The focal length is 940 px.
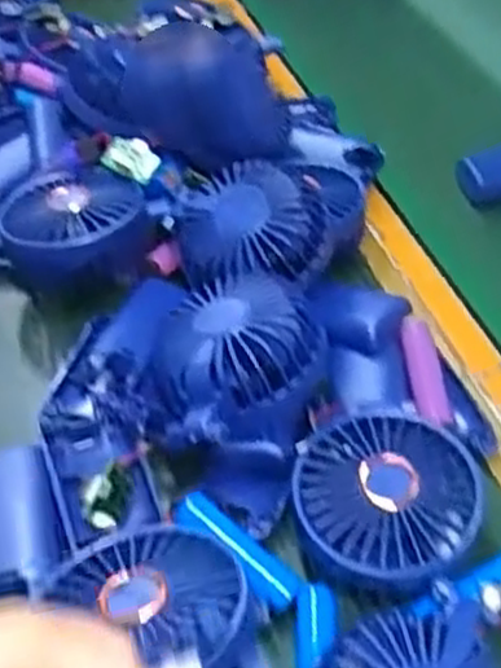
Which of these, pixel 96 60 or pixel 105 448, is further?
pixel 96 60

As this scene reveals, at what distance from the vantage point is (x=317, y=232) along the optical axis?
551 mm

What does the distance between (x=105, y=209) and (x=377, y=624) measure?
32.4cm

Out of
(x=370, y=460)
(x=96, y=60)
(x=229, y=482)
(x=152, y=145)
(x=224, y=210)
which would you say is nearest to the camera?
(x=370, y=460)

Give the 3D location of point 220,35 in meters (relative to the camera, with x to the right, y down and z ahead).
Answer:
(-0.024, -0.239, 0.742)

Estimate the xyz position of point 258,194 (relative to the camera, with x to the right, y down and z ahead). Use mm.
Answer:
(5, -83, 555)

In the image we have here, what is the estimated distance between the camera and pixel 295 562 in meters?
0.463

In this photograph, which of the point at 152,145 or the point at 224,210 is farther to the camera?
the point at 152,145

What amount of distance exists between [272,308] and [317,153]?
8.76 inches

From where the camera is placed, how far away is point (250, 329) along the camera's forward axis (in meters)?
0.481

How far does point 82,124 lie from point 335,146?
178mm

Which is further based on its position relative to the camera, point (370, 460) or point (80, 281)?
point (80, 281)

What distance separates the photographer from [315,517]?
16.98 inches

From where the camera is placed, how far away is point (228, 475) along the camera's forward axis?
0.490 metres

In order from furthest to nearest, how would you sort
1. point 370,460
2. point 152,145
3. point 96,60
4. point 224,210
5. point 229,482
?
point 96,60 > point 152,145 > point 224,210 > point 229,482 > point 370,460

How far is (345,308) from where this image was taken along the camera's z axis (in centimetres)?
55.1

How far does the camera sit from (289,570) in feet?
1.476

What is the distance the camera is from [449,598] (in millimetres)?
401

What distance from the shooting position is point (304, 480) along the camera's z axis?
1.447 ft

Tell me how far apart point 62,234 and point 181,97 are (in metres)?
0.156

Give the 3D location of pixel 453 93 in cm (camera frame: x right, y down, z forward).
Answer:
(21.5, -25.4, 96.9)

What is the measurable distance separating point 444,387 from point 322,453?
0.111 m

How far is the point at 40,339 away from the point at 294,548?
22.2 centimetres
